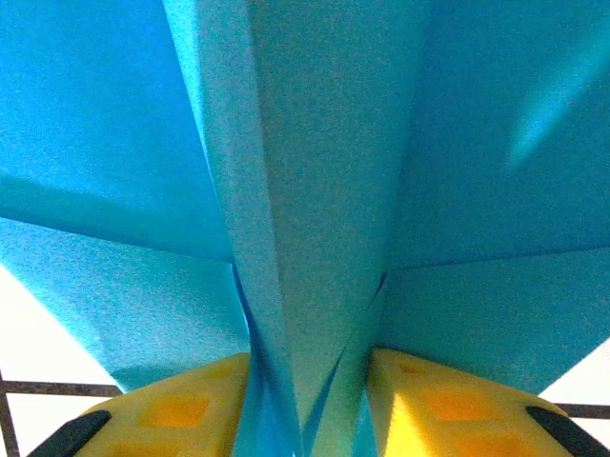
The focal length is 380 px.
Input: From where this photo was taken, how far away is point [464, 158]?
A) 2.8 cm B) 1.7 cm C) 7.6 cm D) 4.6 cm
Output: C
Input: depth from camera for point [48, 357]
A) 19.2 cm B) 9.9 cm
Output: B
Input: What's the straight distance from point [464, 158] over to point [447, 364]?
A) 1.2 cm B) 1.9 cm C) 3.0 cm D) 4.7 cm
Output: D
